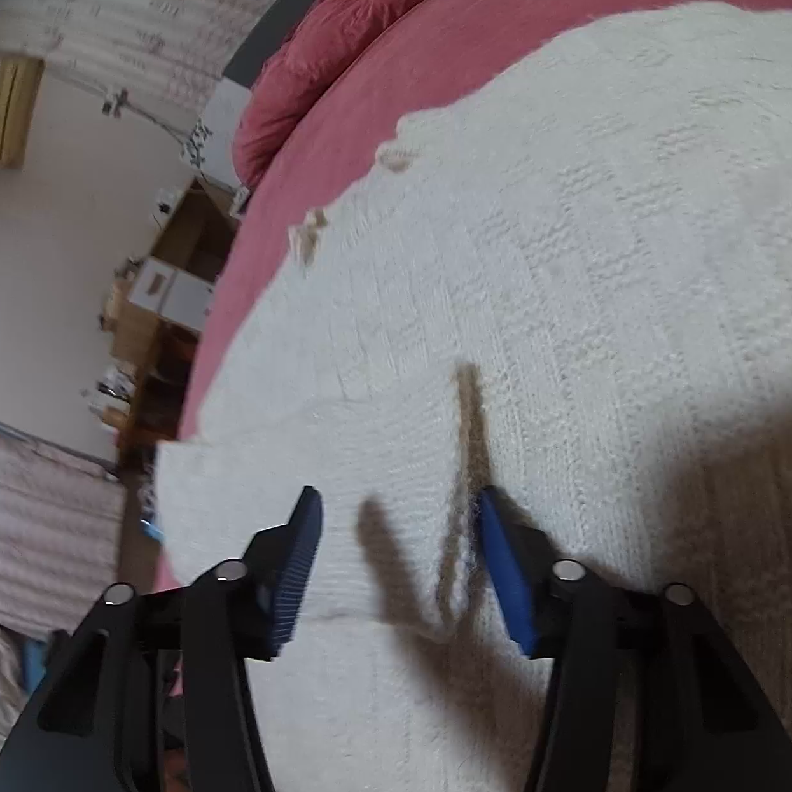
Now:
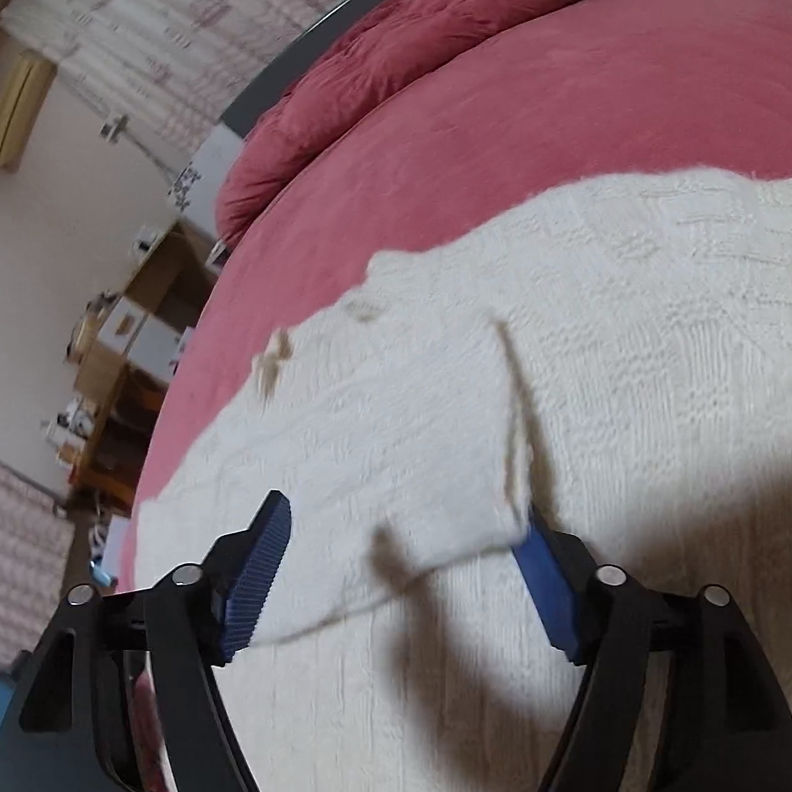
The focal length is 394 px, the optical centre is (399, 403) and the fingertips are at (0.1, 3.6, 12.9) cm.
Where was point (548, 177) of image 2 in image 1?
[560, 28]
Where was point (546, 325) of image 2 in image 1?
[580, 121]
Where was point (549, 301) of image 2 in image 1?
[578, 104]
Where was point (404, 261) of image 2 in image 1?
[432, 115]
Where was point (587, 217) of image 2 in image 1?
[601, 45]
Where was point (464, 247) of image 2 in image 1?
[489, 90]
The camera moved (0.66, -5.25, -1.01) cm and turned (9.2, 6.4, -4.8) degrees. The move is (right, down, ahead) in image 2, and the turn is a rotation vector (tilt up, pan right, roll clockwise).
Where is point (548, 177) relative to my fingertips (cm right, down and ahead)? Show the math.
In image 1: (560, 28)
Lens distortion: too large to triangulate
Estimated depth ≈ 20.9 cm
Right of the camera ≈ 9.5 cm
Down from the camera ≈ -14.4 cm
From the fingertips = (right, down, depth) − fingertips = (9.5, -14.4, 20.9) − (0.1, 3.6, 12.9) = (9.4, -18.0, 8.0) cm
Would the fingertips close on that exact spot? no
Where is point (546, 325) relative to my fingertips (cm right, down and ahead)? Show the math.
In image 1: (580, 121)
Lens distortion: too large to triangulate
Estimated depth ≈ 14.2 cm
Right of the camera ≈ 5.7 cm
Down from the camera ≈ -3.0 cm
From the fingertips = (right, down, depth) − fingertips = (5.7, -3.0, 14.2) − (0.1, 3.6, 12.9) = (5.6, -6.6, 1.3) cm
Would the fingertips close on that exact spot? no
